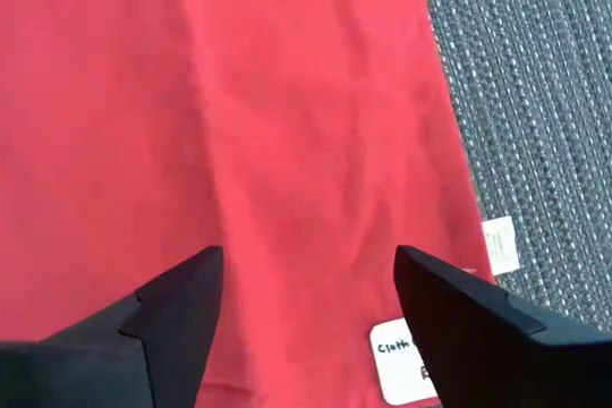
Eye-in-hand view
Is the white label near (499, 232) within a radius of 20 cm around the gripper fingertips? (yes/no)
yes
